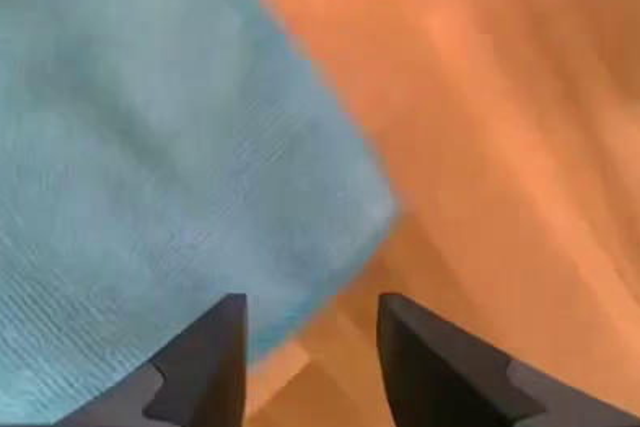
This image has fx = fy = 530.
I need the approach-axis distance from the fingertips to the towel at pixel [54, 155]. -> 0.033m
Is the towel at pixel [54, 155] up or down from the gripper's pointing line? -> up
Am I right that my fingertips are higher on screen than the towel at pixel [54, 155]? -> no
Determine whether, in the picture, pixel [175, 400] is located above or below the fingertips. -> below
